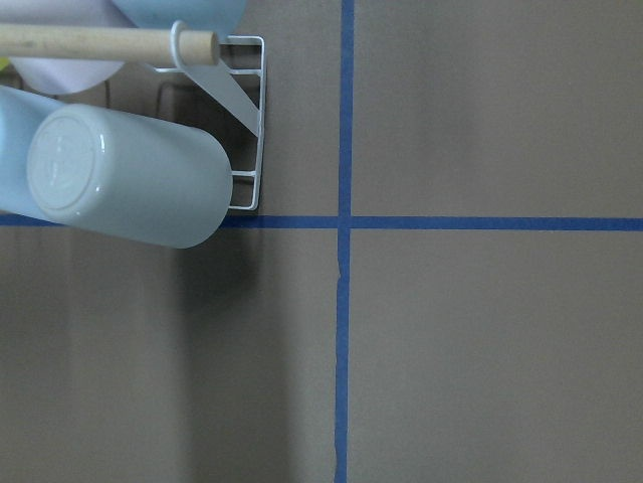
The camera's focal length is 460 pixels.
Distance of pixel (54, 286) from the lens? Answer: 37.8 cm
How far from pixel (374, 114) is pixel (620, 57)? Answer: 19.0 cm
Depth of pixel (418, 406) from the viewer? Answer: 36.6 cm
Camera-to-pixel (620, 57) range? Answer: 35.1 cm
